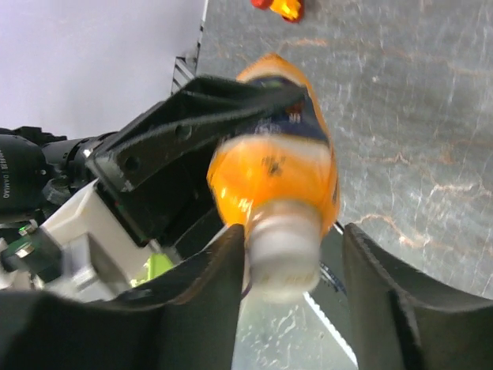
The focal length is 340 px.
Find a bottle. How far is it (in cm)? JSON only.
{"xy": [272, 179], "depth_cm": 14.9}
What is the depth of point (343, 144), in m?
0.380
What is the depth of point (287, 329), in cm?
50.6
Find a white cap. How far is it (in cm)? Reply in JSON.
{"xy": [284, 236], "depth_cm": 13.2}
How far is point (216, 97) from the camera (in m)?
0.226
